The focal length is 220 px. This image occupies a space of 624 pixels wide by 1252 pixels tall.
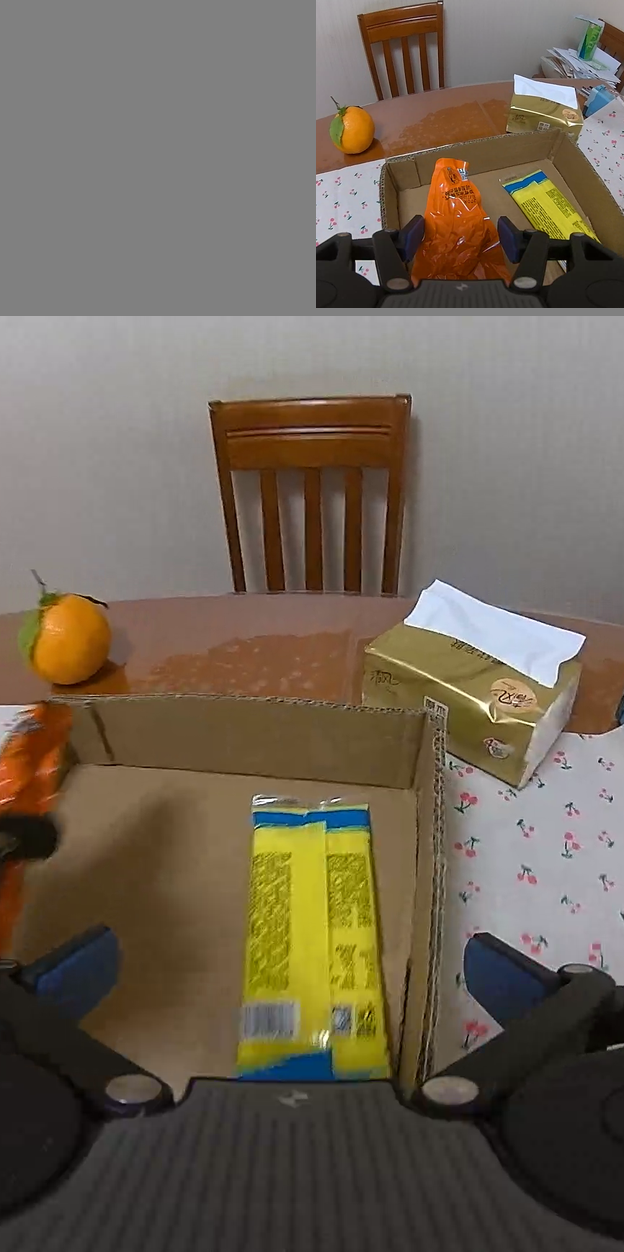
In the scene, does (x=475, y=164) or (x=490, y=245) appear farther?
(x=475, y=164)

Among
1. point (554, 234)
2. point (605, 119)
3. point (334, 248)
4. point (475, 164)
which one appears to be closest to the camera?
point (334, 248)

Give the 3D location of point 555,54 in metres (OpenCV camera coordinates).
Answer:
(0.474, -0.552, 1.039)

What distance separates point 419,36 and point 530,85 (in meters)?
0.740

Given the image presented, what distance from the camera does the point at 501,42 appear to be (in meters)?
1.094

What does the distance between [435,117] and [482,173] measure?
168mm

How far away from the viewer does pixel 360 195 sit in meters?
0.290

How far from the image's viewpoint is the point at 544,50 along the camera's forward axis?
3.924 feet

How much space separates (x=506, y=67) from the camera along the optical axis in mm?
1228

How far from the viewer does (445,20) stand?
0.923 metres

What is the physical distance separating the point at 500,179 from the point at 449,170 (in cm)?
15.8

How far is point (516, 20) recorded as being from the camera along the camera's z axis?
1.012 m

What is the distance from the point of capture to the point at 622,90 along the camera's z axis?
3.525ft

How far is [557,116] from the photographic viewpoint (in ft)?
1.122

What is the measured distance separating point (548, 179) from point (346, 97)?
113.6 centimetres

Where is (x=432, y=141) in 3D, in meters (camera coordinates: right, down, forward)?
(-0.066, -0.023, 0.378)

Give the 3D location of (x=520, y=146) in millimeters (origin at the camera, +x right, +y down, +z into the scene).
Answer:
(72, -11, 300)

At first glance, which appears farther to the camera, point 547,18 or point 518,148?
point 547,18

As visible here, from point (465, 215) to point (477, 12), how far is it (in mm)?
1099

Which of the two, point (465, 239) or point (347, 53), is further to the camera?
point (347, 53)

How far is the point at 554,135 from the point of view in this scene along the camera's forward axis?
303 millimetres

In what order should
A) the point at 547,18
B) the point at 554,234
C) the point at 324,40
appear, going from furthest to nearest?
the point at 547,18
the point at 324,40
the point at 554,234

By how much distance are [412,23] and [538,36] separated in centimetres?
73.6
